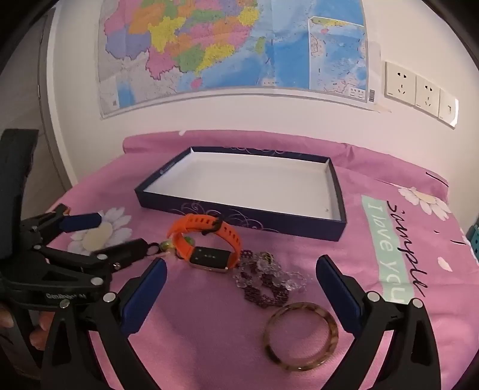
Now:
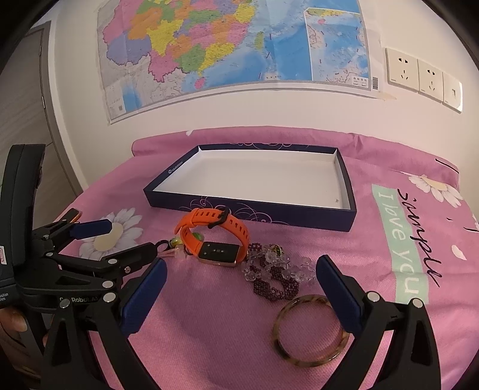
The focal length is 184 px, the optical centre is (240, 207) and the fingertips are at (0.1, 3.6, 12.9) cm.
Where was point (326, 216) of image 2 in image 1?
[316, 225]
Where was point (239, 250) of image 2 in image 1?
[231, 257]
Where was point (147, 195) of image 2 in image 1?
[138, 195]
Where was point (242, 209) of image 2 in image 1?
[234, 215]
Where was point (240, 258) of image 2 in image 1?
[231, 264]
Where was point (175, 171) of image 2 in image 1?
[167, 172]
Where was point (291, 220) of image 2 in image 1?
[282, 228]
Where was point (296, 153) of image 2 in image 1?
[288, 161]
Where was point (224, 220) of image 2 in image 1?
[218, 227]
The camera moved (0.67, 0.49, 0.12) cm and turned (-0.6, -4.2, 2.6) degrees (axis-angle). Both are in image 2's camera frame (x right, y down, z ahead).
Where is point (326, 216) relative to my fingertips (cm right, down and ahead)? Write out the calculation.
In image 1: (316, 225)
Lens distortion: small
Corrected for the turn = (316, 225) rotated by (0.6, 4.2, -2.6) degrees = (333, 220)
Disparity in x = 333 - 326 = 7 px, too small to triangulate
Depth ≈ 18.2 cm
Right of the camera ≈ 9.2 cm
Down from the camera ≈ 0.9 cm
From the fingertips = (right, down, depth) - fingertips = (9.2, 0.9, 18.2) - (0.1, 3.6, 12.9) = (9.1, -2.7, 5.3) cm
If I closed now, would that point be between the fingertips? no
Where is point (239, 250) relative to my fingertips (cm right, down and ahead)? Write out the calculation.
In image 1: (231, 257)
Lens distortion: small
Corrected for the turn = (231, 257) rotated by (0.6, 4.2, -2.6) degrees = (247, 255)
Disparity in x = 247 - 239 = 8 px, too small to triangulate
Depth ≈ 17.6 cm
Right of the camera = (x - centre x) · depth / focal length = (239 - 240) · 17.6 / 184 = -0.1 cm
Down from the camera = (y - centre y) · depth / focal length = (250 - 207) · 17.6 / 184 = 4.1 cm
From the fingertips = (right, down, depth) - fingertips = (-0.1, 4.1, 17.6) - (0.1, 3.6, 12.9) = (-0.2, 0.5, 4.7) cm
If I closed now, would that point be between the fingertips? no
